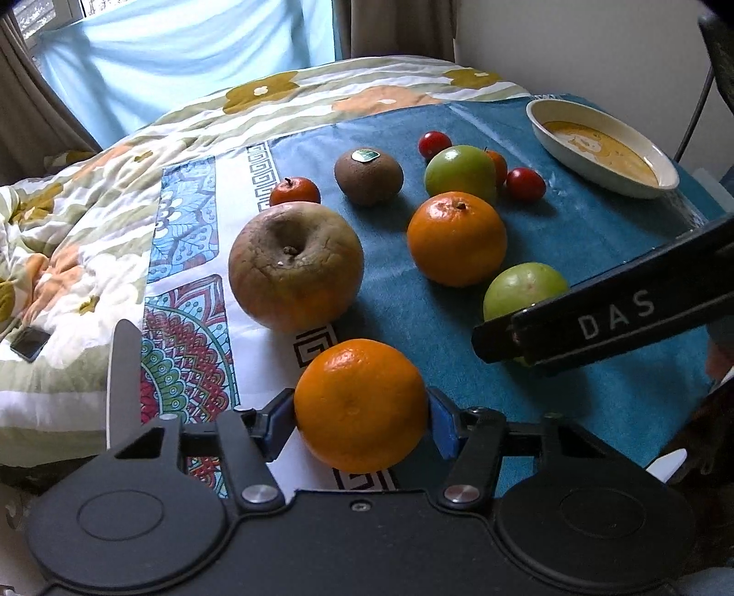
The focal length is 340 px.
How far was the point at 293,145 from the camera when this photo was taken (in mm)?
338

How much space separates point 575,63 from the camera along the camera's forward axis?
0.711 metres

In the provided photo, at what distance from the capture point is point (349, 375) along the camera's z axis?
0.127 m

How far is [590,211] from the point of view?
244mm

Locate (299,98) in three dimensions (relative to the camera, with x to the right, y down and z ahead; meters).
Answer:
(-0.185, -0.666, 0.874)

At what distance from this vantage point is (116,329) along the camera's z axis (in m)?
0.165

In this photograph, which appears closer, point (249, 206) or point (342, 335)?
point (342, 335)

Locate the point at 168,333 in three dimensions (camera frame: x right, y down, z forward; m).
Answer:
(-0.130, 0.011, 0.205)

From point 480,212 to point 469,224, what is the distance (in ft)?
0.043

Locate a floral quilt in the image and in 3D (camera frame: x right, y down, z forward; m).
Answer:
(92, 239), at (-0.654, -0.192, 0.628)

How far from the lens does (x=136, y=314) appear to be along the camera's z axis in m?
0.458

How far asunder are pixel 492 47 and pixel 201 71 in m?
1.235

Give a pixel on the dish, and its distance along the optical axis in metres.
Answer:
(601,146), 0.309 metres

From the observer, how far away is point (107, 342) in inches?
16.90

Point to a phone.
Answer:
(30, 344)

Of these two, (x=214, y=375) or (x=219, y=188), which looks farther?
(x=219, y=188)

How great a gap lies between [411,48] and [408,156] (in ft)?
4.646

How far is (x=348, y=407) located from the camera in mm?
124

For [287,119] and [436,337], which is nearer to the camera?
[436,337]

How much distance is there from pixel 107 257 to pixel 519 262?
745 millimetres
